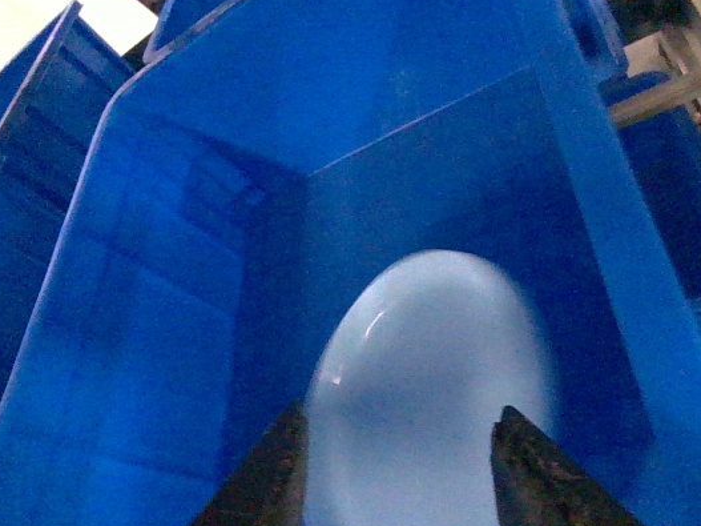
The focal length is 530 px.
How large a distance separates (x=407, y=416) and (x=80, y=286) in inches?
9.00

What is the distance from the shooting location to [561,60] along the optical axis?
0.591 ft

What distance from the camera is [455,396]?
288mm

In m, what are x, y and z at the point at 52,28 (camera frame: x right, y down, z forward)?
(-0.441, -0.346, 0.805)

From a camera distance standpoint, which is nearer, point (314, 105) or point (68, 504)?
point (68, 504)

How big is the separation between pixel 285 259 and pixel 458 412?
0.244m

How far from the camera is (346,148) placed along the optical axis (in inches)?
19.04

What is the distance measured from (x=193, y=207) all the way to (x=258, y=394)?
17.6 centimetres

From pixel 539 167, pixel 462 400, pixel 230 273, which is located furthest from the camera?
pixel 230 273

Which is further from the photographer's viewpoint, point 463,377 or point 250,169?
point 250,169

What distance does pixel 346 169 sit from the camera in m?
0.482

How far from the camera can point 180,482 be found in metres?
0.358

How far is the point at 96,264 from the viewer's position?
36.7 centimetres

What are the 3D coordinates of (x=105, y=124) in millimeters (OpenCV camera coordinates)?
(-192, -108, 423)

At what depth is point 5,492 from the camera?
0.895 feet

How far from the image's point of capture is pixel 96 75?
0.852 meters

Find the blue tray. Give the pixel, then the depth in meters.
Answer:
(374, 212), 0.441 meters

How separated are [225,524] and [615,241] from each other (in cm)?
11.7
